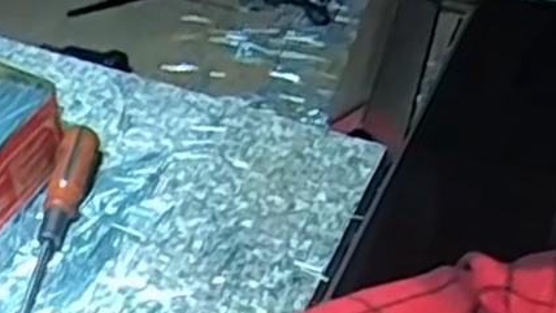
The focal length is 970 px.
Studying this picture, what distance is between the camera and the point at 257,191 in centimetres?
57.9

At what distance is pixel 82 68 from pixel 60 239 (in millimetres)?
165

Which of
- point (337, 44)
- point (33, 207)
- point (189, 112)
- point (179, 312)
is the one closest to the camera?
point (179, 312)

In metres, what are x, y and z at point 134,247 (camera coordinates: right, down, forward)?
(-0.081, 0.051, 0.545)

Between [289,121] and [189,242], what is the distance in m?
0.123

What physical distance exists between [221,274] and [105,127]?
0.480ft

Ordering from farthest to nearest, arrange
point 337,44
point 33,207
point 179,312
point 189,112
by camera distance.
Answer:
point 337,44 > point 189,112 > point 33,207 > point 179,312

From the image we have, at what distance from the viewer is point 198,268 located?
1.752ft

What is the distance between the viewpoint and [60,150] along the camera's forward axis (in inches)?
22.62

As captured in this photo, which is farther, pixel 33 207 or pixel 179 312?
pixel 33 207

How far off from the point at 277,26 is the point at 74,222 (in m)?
0.263

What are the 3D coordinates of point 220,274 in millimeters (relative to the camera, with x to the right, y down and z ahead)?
(-32, 65, 532)

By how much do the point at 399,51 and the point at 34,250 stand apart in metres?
0.300

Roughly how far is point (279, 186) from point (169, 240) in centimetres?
7.7

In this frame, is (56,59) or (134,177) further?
(56,59)

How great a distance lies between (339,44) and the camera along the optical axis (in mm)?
725

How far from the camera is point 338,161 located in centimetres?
59.7

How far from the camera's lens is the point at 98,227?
553 millimetres

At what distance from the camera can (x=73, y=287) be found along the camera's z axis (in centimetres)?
52.3

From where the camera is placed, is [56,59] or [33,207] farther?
[56,59]

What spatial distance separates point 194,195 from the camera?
0.577 meters

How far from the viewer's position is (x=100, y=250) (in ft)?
1.777

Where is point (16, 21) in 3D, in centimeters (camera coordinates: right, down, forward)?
(-20.2, -10.4, 75.4)
